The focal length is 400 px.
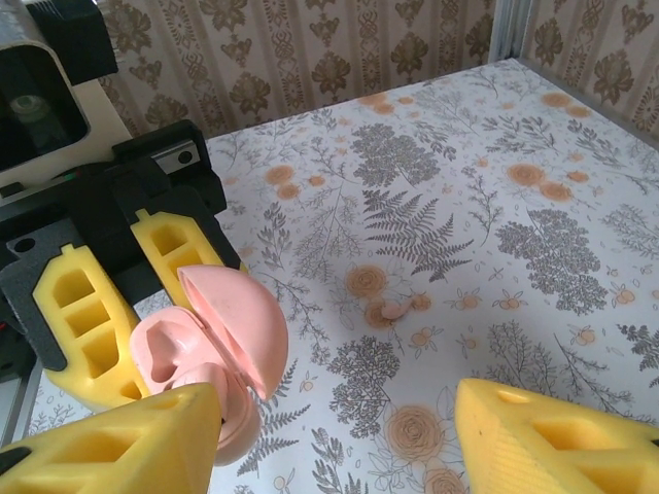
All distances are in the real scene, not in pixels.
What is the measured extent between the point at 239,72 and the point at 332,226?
1.159 ft

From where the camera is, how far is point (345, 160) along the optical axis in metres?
0.541

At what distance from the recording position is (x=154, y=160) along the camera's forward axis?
16.1 centimetres

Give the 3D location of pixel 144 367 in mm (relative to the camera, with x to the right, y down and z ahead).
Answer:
(-53, 34, 112)

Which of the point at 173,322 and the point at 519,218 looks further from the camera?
the point at 519,218

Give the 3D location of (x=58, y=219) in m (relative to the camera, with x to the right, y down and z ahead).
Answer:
(-0.097, -0.010, 0.141)

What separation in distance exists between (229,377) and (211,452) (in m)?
0.020

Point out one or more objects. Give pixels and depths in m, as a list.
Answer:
- tiny pinkish nub [394, 308]: 0.362 m

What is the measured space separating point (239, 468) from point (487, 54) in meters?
0.772

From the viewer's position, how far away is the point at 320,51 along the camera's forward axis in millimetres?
657

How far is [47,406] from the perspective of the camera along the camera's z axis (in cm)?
35.3

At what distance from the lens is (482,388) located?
0.084 meters

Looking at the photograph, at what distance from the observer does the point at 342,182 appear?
0.508m

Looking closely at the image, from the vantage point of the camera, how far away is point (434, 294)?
1.234 feet

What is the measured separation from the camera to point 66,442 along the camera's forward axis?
0.065 meters

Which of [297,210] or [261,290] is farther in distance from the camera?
[297,210]

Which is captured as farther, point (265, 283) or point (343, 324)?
point (265, 283)

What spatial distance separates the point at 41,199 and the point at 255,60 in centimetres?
57.5
